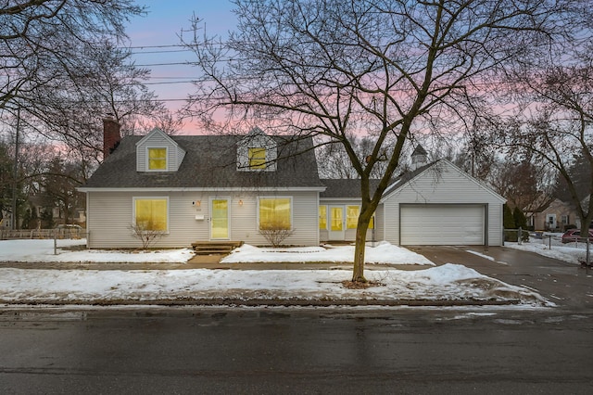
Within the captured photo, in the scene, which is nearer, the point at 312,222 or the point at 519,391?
the point at 519,391

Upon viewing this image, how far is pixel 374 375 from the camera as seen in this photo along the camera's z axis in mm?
4199

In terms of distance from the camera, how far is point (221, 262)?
12.6 metres

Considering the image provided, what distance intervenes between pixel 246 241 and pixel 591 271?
43.4 feet

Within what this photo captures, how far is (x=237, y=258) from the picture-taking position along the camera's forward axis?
43.6ft

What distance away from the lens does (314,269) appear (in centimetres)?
1130

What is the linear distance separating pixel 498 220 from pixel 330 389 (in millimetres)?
18530

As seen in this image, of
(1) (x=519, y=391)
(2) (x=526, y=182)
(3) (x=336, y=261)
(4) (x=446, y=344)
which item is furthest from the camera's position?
(2) (x=526, y=182)

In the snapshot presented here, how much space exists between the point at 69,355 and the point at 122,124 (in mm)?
29109

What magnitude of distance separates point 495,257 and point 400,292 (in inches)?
346

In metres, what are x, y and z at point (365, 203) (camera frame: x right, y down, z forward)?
(1.74, 0.15, 9.08)

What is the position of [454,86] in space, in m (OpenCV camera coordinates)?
(3.54, -2.48, 8.04)

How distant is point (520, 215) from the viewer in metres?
24.8

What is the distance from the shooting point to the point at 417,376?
13.7 ft

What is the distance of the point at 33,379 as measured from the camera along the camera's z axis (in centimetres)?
410

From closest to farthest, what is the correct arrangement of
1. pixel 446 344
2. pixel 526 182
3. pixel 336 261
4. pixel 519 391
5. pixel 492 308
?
1. pixel 519 391
2. pixel 446 344
3. pixel 492 308
4. pixel 336 261
5. pixel 526 182

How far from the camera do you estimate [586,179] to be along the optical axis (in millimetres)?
48188

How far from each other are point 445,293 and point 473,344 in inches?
119

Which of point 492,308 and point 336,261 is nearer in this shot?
point 492,308

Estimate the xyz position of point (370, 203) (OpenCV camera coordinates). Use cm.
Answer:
(185, 15, 904)

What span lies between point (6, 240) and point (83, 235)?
13.4ft

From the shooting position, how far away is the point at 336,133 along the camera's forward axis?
8.83 metres

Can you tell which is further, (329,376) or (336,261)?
(336,261)
